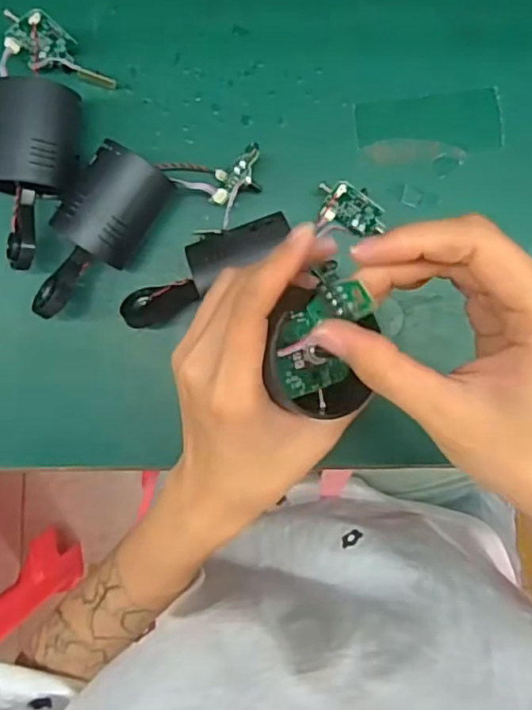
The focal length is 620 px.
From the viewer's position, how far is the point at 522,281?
0.20m

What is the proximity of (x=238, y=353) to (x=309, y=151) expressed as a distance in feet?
0.73

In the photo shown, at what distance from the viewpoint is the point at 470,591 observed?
1.046ft

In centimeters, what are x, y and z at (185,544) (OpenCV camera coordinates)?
(-3.9, 9.0, 31.8)

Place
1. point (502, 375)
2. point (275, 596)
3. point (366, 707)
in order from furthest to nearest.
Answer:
point (275, 596) → point (366, 707) → point (502, 375)

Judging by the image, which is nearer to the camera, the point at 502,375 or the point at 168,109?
the point at 502,375

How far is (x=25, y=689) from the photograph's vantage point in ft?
1.22

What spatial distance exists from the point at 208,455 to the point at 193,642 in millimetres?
81

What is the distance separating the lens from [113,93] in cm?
41.2

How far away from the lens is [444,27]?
0.41 metres

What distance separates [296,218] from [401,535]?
20.7 cm

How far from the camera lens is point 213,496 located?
0.986ft

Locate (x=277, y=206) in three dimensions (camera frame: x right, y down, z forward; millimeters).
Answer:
(8, -102, 415)

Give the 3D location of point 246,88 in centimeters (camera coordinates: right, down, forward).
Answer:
(-1.4, -18.7, 41.6)

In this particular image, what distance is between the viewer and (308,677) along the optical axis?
0.27 meters

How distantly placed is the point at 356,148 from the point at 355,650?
300 millimetres

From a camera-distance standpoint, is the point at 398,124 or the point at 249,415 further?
the point at 398,124

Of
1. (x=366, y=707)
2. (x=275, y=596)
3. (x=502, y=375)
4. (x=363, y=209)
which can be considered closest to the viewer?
(x=502, y=375)

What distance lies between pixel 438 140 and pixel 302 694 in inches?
13.23

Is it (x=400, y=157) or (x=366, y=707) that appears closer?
(x=366, y=707)

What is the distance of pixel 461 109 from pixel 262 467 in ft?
0.95

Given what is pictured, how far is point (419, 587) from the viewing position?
319mm

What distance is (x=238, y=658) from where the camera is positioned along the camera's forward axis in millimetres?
284
